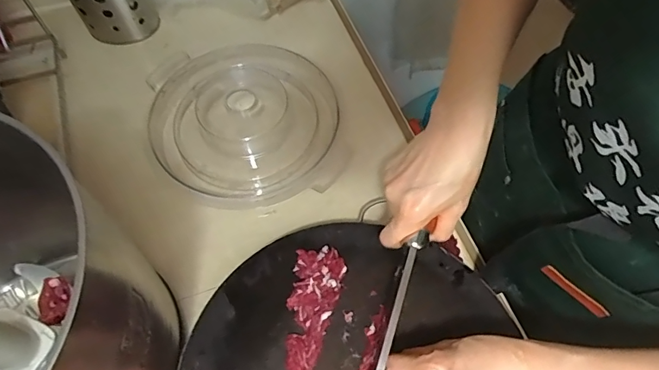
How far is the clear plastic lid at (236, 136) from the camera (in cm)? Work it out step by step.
Edges: (147, 125), (338, 125)
Real span: about 25.5 cm
Apparent span = 338 - 147 = 191 px
Focal length: about 430 px
Depth = focal length * real span / apparent span = 430 * 25.5 / 191 = 57.4 cm
